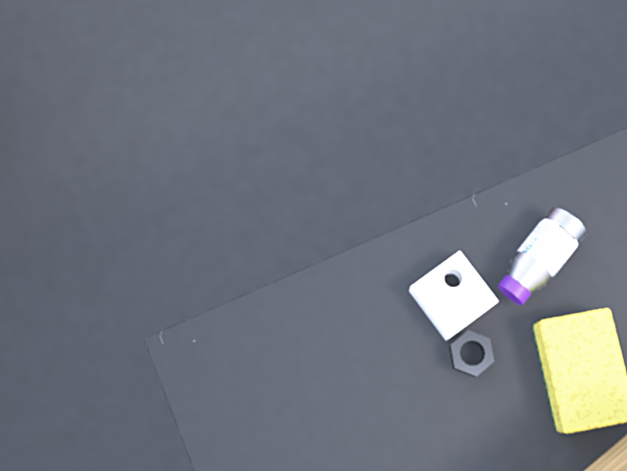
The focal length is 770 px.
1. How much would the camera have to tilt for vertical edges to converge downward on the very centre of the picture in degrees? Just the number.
13
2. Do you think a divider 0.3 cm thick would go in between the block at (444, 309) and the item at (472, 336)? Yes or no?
yes
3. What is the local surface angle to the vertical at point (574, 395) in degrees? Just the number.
90
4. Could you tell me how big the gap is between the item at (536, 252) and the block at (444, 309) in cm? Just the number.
1.0
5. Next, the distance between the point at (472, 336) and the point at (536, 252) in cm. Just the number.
10.1
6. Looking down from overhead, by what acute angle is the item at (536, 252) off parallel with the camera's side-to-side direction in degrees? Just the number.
50
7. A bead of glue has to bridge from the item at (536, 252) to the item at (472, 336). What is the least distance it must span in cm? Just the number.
4.5
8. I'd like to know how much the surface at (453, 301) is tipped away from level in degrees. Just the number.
0
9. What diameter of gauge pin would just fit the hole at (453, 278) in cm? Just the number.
1.9
